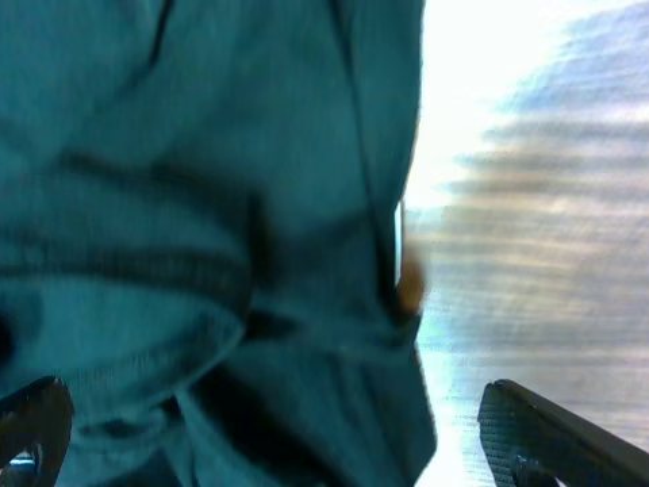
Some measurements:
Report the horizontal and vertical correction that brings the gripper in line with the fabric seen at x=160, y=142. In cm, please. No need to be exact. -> left 4, then up 4
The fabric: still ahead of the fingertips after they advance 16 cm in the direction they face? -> No
